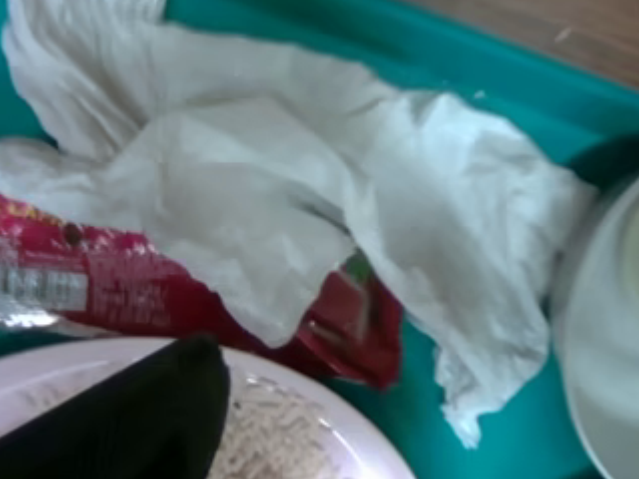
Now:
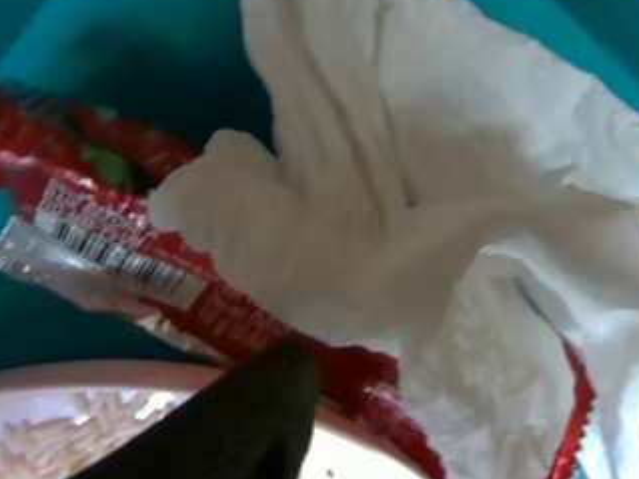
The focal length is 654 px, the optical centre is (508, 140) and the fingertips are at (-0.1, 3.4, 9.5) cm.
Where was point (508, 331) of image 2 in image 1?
[247, 201]
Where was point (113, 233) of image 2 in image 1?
out of view
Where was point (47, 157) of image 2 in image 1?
out of view
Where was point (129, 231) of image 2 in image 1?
[4, 247]
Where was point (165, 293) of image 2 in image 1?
[62, 301]
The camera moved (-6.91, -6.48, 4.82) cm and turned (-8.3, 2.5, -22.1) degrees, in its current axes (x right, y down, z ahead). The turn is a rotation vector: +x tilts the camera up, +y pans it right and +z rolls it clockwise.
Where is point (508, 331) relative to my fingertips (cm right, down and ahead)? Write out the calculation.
Match in image 1: (247, 201)
Lens distortion: small
Without the rotation = (247, 201) rotated by (8.3, -2.5, 22.1) degrees = (226, -2)
Shift in y = -2 − 331 = -333 px
Pixels from centre = -2 − 140 = -142 px
Depth = (focal length × move down − pixels from centre × move ahead) / shift = (654 × (-6.48) − (-142) × 4.82) / (-333) = (-4237.92 − (-684.44)) / (-333) = -3553.48 / (-333) = 10.7 cm
Right of the camera = (x − centre x) × depth / focal length = (508 − 508) × 10.7 / 654 = 0.0 cm
Down from the camera = (y − centre y) × depth / focal length = (331 − 140) × 10.7 / 654 = 3.1 cm
Offset = (right, down, depth) − fingertips = (0.0, 3.1, 10.7) − (-0.1, 3.4, 9.5) = (0.1, -0.3, 1.2) cm
If I closed now, would that point be between the fingertips? maybe
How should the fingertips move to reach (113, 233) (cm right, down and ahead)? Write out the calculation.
Match in image 1: out of view, so can't triangulate
Depth by eye ≈ 11.6 cm
Right of the camera = (x − centre x) × depth / focal length = (113 − 508) × 11.6 / 654 = -7.0 cm
Down from the camera = (y − centre y) × depth / focal length = (233 − 140) × 11.6 / 654 = 1.6 cm
Offset = (right, down, depth) − fingertips = (-7.0, 1.6, 11.6) − (-0.1, 3.4, 9.5) = (-6.9, -1.8, 2.1) cm
If I closed now, would that point be between the fingertips? no
